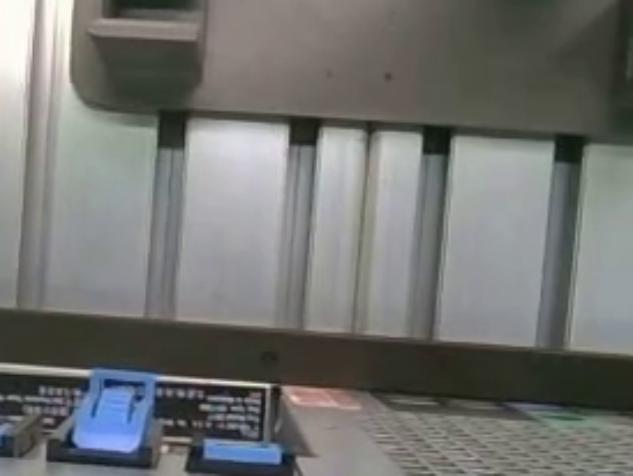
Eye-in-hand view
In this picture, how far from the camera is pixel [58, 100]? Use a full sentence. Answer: Pixel [58, 100] lies at roughly 276 millimeters from the camera.
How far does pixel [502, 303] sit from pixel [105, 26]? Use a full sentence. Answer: The distance separating pixel [105, 26] and pixel [502, 303] is roughly 143 millimeters.
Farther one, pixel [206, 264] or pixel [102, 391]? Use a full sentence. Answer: As for pixel [206, 264] and pixel [102, 391], the farther away is pixel [206, 264].
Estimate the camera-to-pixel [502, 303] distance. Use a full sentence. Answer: Pixel [502, 303] appears at a camera distance of 287 millimeters.
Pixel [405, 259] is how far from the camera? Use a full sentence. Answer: Along the camera's viewing axis, pixel [405, 259] is 285 millimeters out.
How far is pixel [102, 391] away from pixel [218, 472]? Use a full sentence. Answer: The estimated distance from pixel [218, 472] to pixel [102, 391] is 31 millimeters.
